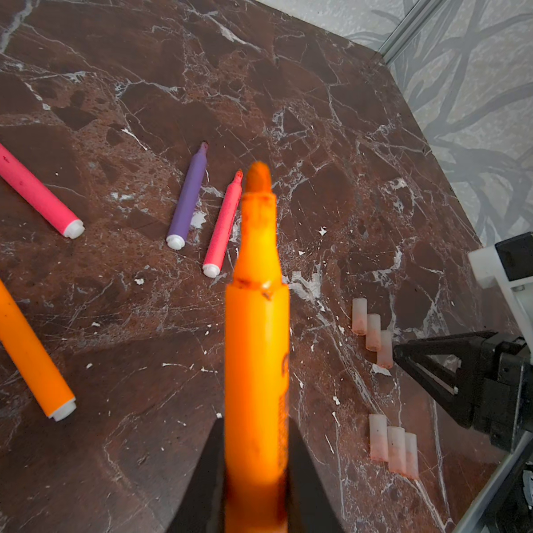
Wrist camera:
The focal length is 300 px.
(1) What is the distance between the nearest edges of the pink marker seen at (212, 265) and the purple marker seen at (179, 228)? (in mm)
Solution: approx. 21 mm
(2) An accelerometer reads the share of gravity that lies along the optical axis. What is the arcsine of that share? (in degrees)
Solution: approx. 51 degrees
